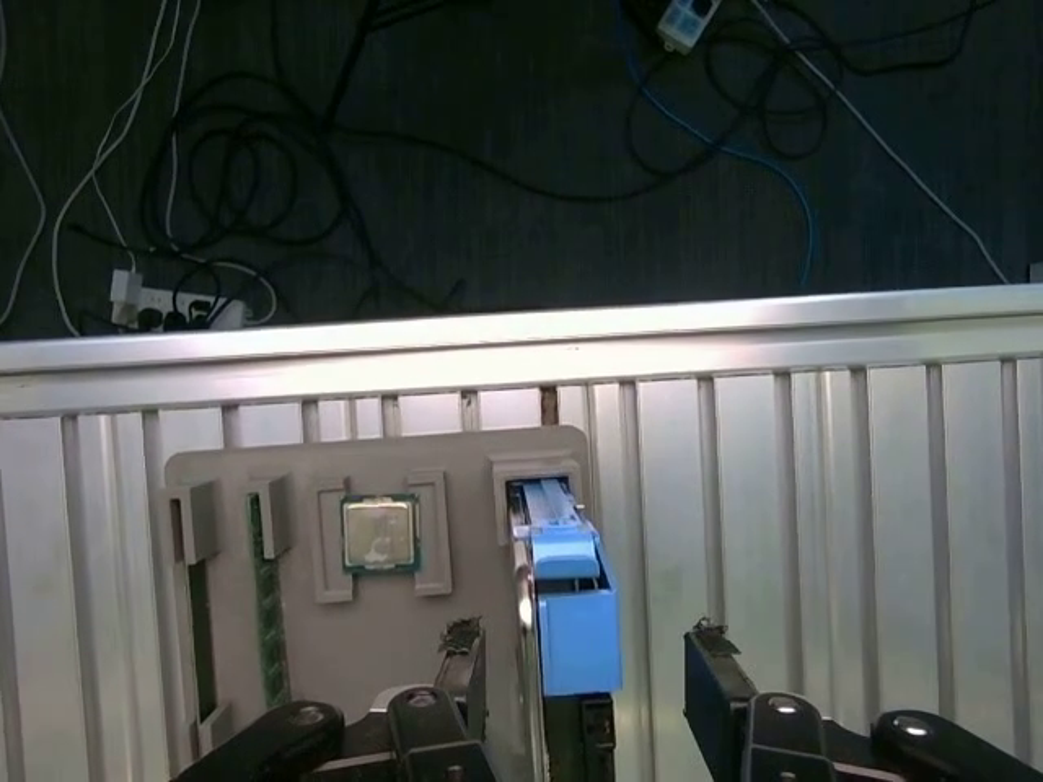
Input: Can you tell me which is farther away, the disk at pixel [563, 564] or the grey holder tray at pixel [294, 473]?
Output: The grey holder tray
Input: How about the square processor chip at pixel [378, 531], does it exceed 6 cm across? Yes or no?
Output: No
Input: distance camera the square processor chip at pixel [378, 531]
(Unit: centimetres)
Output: Approx. 30.2 cm
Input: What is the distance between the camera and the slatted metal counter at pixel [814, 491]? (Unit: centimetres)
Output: Approx. 32.9 cm
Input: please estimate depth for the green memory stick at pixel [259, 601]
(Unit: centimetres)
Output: Approx. 29.0 cm
